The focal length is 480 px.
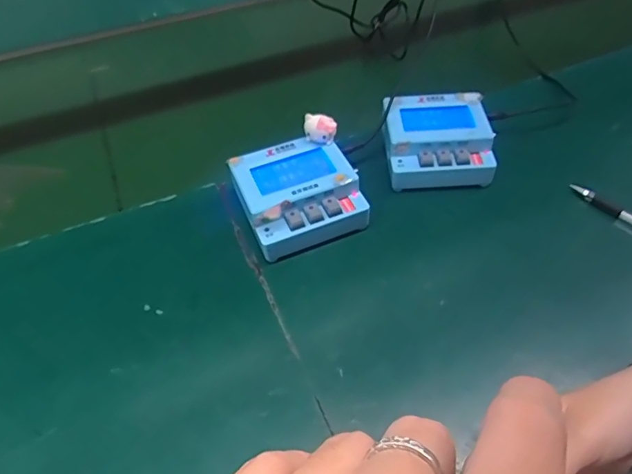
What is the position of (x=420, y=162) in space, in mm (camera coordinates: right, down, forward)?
(101, -72, 452)

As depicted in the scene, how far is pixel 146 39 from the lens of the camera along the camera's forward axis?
664 millimetres

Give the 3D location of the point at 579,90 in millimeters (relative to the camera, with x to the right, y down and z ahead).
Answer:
(364, -202, 633)

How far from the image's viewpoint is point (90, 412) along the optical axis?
1.150 ft

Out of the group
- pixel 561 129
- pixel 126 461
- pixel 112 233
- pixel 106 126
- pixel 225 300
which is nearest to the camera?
pixel 126 461

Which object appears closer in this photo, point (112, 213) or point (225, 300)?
point (225, 300)

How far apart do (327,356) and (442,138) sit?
0.232 meters

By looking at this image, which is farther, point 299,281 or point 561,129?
point 561,129

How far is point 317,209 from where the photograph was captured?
42.0 cm

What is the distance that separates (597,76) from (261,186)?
49.4 cm

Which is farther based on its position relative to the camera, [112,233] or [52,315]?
[112,233]

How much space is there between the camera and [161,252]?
44.2 cm

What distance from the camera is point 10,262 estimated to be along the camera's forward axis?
44.6 cm

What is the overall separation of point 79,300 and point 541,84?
57.7cm

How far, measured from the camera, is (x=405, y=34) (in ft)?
2.067

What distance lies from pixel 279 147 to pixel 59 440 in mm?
287

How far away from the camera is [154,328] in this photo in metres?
0.394

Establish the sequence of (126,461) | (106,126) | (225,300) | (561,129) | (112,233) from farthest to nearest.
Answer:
(106,126), (561,129), (112,233), (225,300), (126,461)

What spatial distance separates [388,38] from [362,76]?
0.061m

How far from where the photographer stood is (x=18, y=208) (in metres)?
0.508

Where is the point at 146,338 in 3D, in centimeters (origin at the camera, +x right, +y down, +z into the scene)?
(-13.4, 8.0, 38.8)

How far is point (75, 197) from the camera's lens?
51.4cm
